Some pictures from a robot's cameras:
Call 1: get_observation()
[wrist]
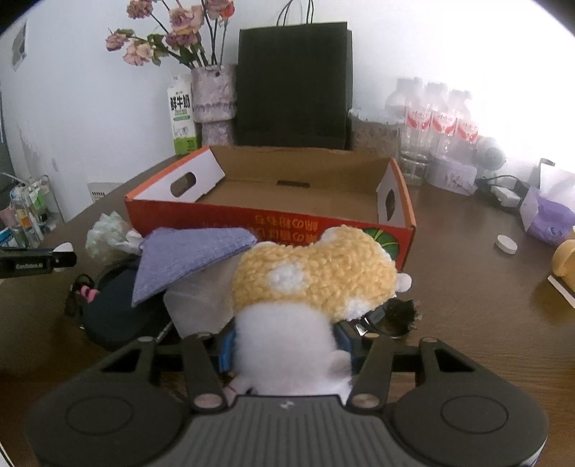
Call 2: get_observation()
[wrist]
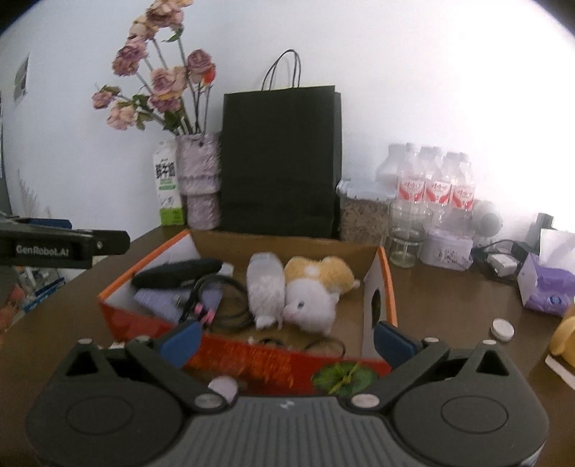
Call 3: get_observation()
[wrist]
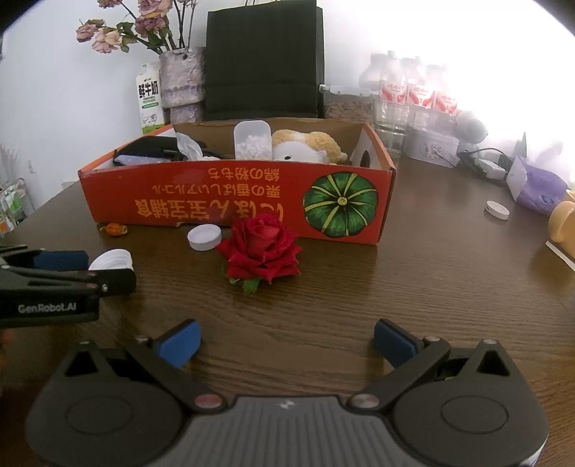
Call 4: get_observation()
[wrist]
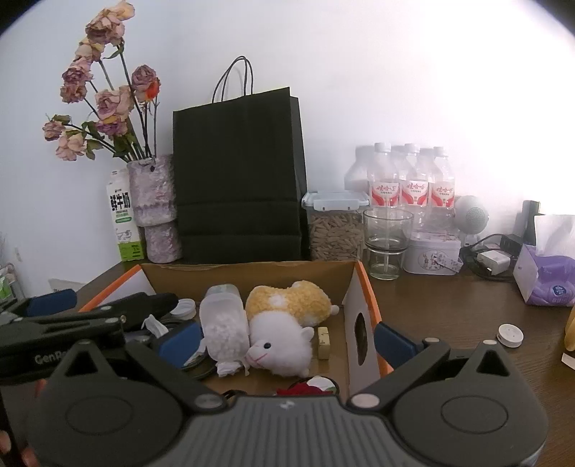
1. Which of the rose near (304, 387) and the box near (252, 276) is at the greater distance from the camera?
Between the rose near (304, 387) and the box near (252, 276), the greater distance from the camera belongs to the box.
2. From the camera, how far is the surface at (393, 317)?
The depth of the surface at (393, 317) is 33.4 cm.
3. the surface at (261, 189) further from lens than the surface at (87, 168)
No
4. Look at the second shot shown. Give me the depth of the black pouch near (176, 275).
Seen from the camera, the black pouch near (176, 275) lies at a depth of 31.2 cm.
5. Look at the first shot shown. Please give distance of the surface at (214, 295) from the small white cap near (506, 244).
Straight-line distance, the surface at (214, 295) to the small white cap near (506, 244): 41.2 cm.
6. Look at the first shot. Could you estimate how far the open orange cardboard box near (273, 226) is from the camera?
The camera sees the open orange cardboard box near (273, 226) at a depth of 25.3 cm.
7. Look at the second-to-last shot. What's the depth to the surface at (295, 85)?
The distance between the lens and the surface at (295, 85) is 45.2 cm.
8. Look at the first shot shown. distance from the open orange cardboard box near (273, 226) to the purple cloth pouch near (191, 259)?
In the real scene, the open orange cardboard box near (273, 226) and the purple cloth pouch near (191, 259) are separated by 9.5 cm, point to point.
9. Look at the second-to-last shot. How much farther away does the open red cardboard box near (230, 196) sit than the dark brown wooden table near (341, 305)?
The depth of the open red cardboard box near (230, 196) exceeds that of the dark brown wooden table near (341, 305) by 4.1 cm.
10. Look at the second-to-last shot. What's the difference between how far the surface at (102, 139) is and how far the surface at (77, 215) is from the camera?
The range offset of the surface at (102, 139) beyond the surface at (77, 215) is 45.3 cm.
